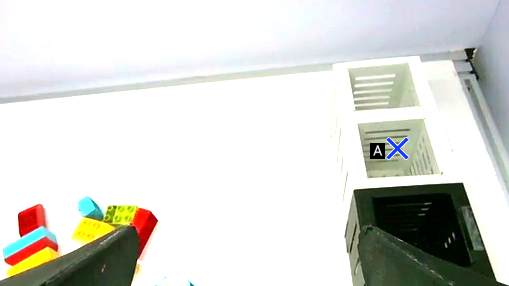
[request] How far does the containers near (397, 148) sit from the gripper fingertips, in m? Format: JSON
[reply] {"result_m": 0.362}
